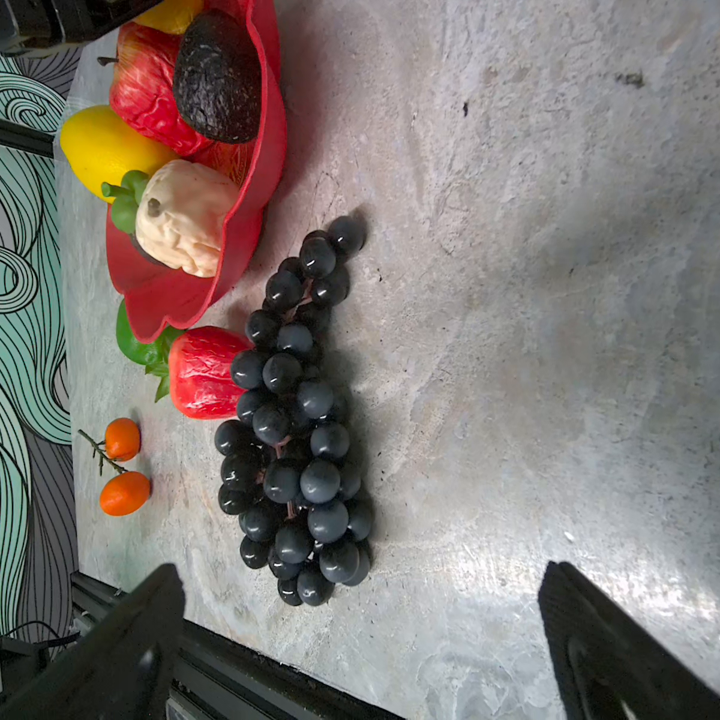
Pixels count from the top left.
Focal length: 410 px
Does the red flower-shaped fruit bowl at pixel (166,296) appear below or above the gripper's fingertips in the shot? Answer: above
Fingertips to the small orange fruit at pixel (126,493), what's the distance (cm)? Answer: 38.2
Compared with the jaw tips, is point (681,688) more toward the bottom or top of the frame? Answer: bottom
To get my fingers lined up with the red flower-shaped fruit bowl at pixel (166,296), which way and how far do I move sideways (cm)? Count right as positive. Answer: -14.6
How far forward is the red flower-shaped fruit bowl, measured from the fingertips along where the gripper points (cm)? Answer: 23.6
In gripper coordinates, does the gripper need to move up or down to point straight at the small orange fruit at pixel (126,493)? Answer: down
